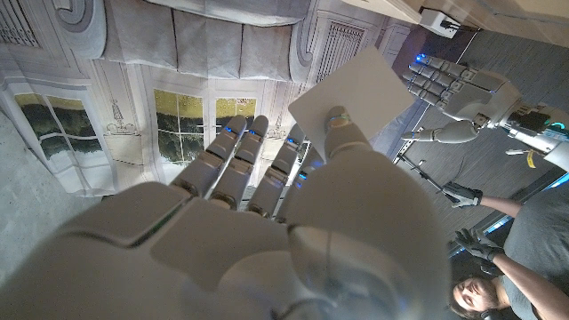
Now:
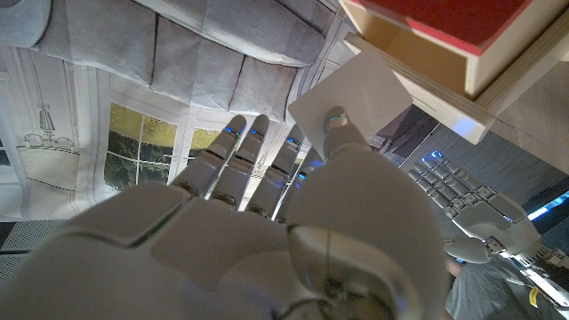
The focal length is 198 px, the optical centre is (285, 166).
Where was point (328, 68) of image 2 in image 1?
[321, 17]
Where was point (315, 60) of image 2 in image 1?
[306, 13]
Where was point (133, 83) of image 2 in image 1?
[165, 69]
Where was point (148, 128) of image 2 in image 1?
[182, 104]
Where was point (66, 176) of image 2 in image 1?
[135, 154]
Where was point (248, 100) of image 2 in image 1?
[254, 65]
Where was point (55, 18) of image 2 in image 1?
[109, 31]
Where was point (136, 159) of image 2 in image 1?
[178, 132]
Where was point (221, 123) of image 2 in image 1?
[235, 90]
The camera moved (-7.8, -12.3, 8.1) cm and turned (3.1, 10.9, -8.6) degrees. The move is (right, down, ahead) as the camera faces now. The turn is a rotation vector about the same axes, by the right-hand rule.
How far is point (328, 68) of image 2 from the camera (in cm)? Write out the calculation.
In image 1: (321, 17)
Lens distortion: small, but non-square pixels can throw off triangulation
Depth by eye ≈ 60.6 cm
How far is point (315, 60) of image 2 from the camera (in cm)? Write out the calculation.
In image 1: (306, 13)
Lens distortion: small, but non-square pixels can throw off triangulation
Depth by eye ≈ 57.3 cm
